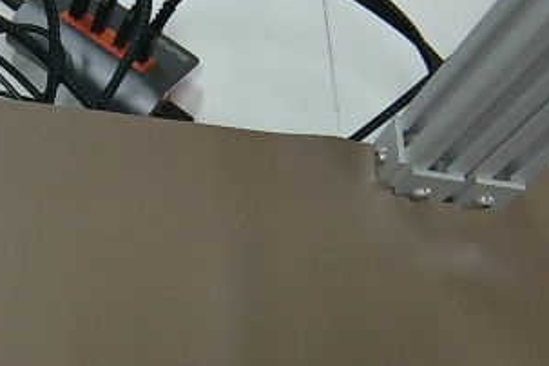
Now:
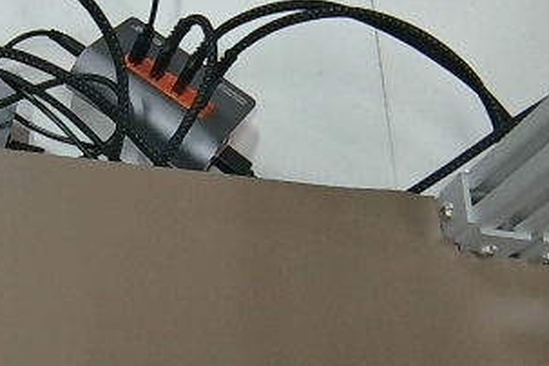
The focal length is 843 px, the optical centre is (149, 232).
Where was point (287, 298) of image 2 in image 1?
[218, 238]
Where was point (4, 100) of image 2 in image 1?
out of view
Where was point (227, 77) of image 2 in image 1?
[167, 32]
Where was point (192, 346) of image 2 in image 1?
[120, 284]
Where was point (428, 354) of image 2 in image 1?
[360, 294]
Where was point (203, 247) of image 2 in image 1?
[134, 188]
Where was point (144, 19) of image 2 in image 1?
out of view
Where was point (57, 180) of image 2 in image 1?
out of view
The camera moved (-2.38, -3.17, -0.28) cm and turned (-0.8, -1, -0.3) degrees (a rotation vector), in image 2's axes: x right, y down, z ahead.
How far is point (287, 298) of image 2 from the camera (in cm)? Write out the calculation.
Same point in image 1: (218, 238)
Lens distortion: small
With the camera's turn undone = (218, 238) rotated by (0.8, 1, 0.3) degrees = (233, 227)
Parallax in y = 227 - 298 = -71 px
Pixels from centre = 227 - 232 = -5 px
Depth = (focal length * move down - pixels from centre * move ahead) / parallax = (843 * (-3.17) - (-5) * (-0.28)) / (-71) = (-2672.31 - 1.4) / (-71) = -2673.71 / (-71) = 37.7 cm
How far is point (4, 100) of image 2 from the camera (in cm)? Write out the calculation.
Same point in image 1: out of view, so can't triangulate
Estimated depth ≈ 42.5 cm
